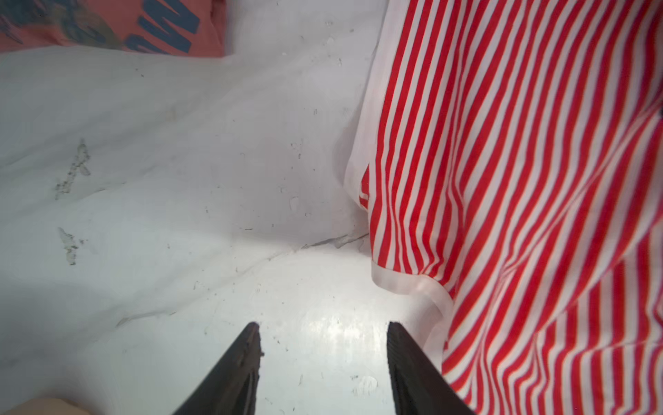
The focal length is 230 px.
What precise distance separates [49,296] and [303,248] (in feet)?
0.668

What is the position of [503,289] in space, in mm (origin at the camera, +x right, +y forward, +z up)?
(113, 147, -50)

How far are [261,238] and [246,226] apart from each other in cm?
1.4

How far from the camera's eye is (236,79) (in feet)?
0.538

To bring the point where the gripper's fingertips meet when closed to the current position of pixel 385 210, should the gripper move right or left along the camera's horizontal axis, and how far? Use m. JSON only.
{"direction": "right", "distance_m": 0.040}

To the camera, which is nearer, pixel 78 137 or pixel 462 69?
pixel 462 69

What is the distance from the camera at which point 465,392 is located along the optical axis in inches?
5.73

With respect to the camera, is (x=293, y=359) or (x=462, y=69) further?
(x=293, y=359)

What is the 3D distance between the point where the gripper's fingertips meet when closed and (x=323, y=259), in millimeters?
71

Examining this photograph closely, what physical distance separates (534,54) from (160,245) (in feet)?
0.914

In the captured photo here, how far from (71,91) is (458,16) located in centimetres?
27.8

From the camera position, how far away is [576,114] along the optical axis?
0.468ft

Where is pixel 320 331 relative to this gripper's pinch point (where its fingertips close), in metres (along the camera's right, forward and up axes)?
(-0.003, 0.072, -0.034)

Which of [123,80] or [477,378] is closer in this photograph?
[477,378]

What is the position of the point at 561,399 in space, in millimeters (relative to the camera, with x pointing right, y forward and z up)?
(150, 147, -115)

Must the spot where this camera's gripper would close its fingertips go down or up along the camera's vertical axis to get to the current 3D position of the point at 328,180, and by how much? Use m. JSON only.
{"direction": "up", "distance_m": 0.067}

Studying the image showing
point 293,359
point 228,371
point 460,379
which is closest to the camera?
point 228,371

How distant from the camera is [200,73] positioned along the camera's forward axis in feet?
0.544

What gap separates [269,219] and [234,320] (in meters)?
0.074

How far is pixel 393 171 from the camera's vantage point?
15.5 centimetres

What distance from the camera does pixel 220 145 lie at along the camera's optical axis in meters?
0.167

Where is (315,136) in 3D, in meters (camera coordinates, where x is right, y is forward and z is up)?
(-0.007, 0.161, 0.044)

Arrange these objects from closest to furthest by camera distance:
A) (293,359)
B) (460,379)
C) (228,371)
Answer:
(228,371) < (460,379) < (293,359)

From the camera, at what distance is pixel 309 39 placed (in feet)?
0.522

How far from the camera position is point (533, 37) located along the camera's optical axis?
14.4 cm

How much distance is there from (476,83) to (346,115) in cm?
8.2

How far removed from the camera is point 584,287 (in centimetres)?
14.2
